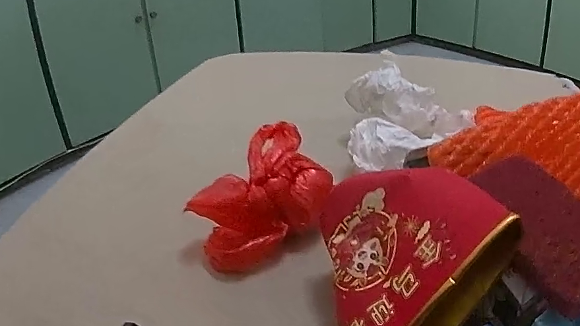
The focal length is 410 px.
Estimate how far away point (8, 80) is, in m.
1.095
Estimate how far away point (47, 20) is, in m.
1.106
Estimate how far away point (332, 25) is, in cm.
202.8
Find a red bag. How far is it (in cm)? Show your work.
Position in the image: (286, 189)
Opposite edges: (211, 232), (310, 158)
Size in the image = sqrt((310 - 211)**2 + (232 - 158)**2) = 124 px
True size ~ 7.0 cm
Depth = focal length * true size / size in the image = 410 * 7.0 / 124 = 23.1 cm
